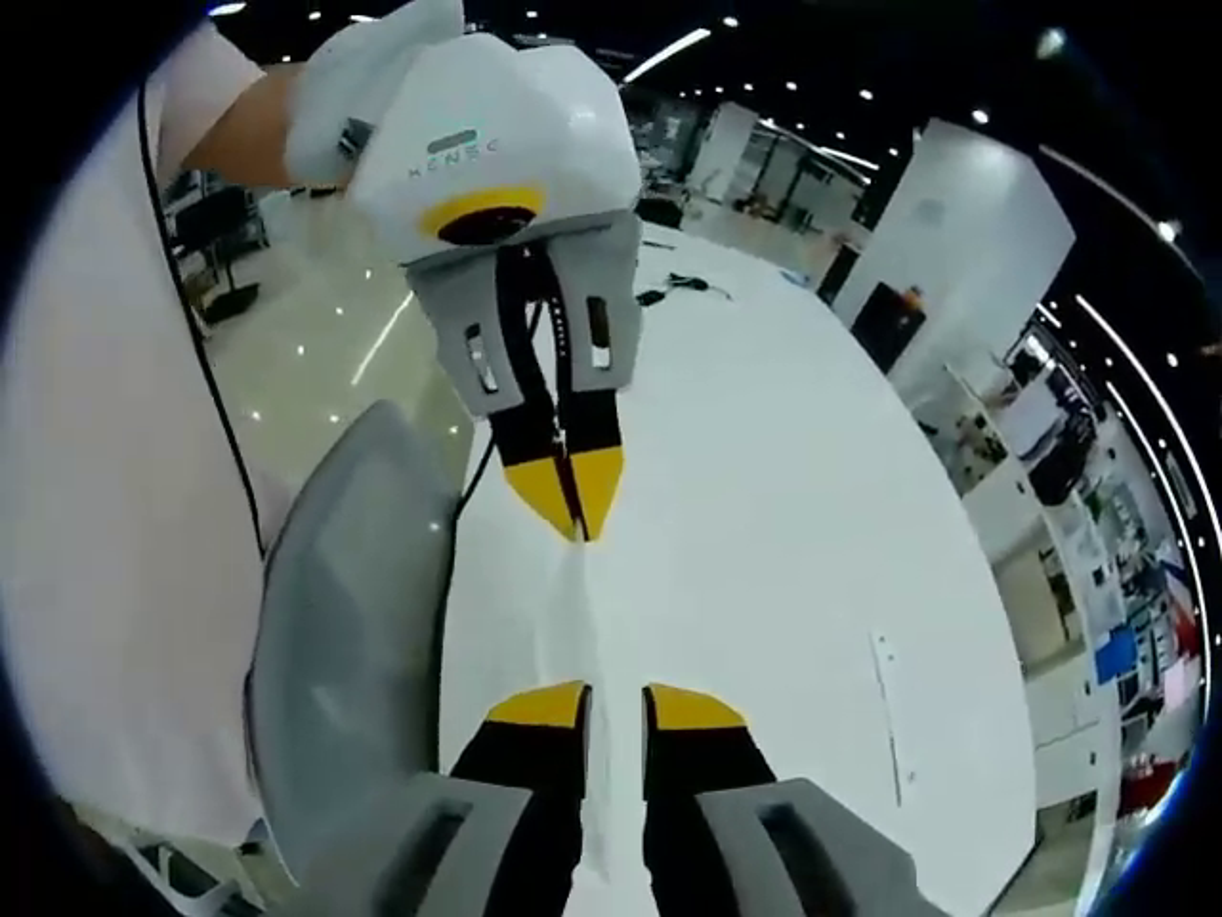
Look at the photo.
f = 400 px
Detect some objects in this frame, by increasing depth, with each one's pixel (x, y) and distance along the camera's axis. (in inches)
1. gray plastic chair: [344, 679]; 10.0 in
2. black cable: [674, 281]; 39.8 in
3. black office chair: [667, 213]; 158.9 in

